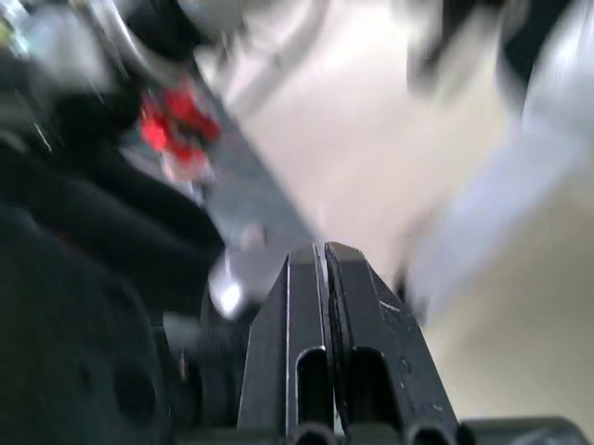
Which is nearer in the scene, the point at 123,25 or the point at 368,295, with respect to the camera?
the point at 368,295

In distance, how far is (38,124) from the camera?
229 millimetres

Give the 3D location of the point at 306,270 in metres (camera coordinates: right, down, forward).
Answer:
(0.002, 0.010, 0.079)

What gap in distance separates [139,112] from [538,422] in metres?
0.28

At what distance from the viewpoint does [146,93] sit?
0.24 meters

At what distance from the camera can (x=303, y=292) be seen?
0.239ft

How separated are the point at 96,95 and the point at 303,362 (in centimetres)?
23.2

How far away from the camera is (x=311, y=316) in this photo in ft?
0.22

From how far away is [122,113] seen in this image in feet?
0.80

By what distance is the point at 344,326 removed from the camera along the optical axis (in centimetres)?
6.4

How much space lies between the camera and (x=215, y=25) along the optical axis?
0.21 m

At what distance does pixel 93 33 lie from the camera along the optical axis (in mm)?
205

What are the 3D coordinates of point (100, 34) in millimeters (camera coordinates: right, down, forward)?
(-116, -112, 206)

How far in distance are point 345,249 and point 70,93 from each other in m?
0.22

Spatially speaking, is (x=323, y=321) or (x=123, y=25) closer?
(x=323, y=321)

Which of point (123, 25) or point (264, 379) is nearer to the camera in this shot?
point (264, 379)

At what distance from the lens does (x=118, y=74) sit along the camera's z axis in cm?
22.0

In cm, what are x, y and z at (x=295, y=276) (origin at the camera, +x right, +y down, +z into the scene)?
(-0.1, 1.1, 7.7)

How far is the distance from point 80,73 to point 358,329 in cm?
23.2

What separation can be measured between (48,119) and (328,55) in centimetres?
19.6
